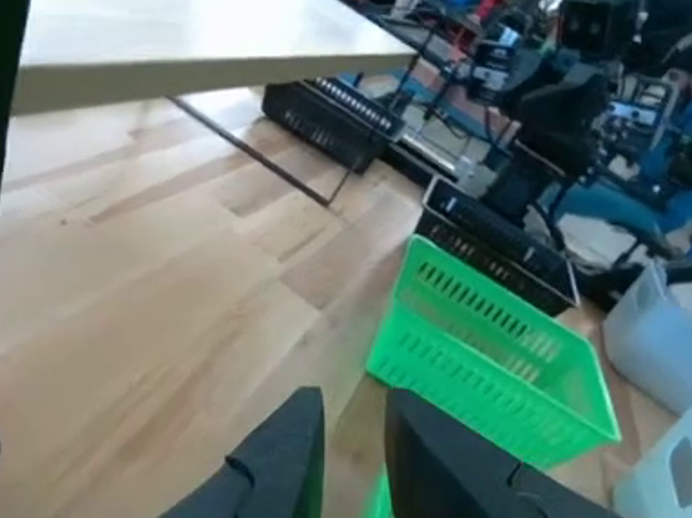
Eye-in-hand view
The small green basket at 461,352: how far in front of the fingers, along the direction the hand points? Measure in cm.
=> Something like 20.6 cm.
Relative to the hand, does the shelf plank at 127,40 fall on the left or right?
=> Left, no doubt.
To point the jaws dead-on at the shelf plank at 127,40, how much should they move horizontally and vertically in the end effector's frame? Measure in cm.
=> To center the shelf plank at 127,40 on the tool axis, the gripper moves 6.1 cm left and 7.2 cm up.
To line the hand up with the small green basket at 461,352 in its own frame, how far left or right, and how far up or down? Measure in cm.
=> The sideways and vertical offset from the gripper's axis to the small green basket at 461,352 is 7.3 cm right and 7.6 cm down.
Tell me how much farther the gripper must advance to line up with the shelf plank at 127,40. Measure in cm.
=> 8.1 cm in the pointing direction.
